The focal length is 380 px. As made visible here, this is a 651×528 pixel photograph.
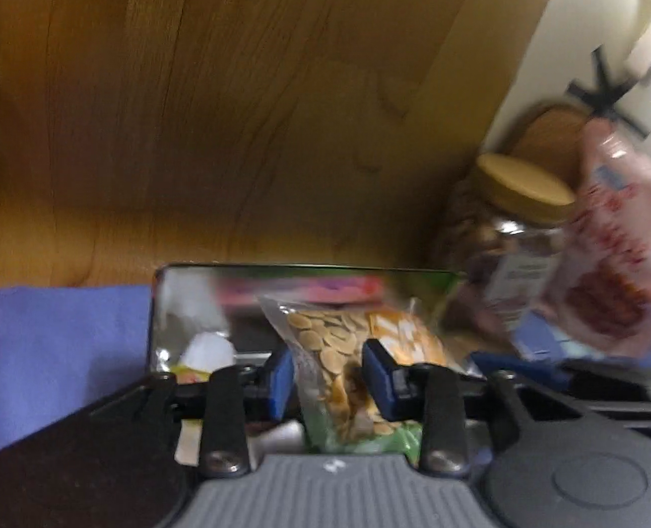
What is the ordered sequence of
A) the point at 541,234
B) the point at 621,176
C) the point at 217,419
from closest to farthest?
the point at 217,419 → the point at 541,234 → the point at 621,176

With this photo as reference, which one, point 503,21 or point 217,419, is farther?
point 503,21

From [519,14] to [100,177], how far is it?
345 mm

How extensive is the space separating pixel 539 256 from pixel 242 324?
0.760 feet

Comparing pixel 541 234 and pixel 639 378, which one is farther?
pixel 541 234

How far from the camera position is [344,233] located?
33.8 centimetres

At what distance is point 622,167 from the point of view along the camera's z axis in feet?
0.945

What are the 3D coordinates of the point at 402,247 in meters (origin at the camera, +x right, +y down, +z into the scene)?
(0.076, -0.016, 0.366)

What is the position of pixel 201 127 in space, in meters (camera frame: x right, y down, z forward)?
(-0.084, -0.092, 0.233)

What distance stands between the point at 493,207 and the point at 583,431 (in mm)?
235

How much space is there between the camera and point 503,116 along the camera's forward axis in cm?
29.6

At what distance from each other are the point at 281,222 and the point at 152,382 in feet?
0.759

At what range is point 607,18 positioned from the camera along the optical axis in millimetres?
233

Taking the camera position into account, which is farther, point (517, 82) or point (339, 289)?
point (517, 82)

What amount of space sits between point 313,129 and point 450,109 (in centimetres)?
11.5

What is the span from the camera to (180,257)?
298 mm

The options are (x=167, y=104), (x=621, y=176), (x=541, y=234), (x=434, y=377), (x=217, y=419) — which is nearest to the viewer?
(x=217, y=419)

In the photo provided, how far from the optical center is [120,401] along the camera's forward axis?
0.077 meters

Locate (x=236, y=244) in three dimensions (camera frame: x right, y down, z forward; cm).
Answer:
(-7.5, -1.6, 31.1)

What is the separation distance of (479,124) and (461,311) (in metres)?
0.168

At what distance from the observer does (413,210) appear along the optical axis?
0.341 metres

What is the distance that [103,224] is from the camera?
0.834 ft

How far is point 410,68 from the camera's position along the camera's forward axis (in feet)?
0.793
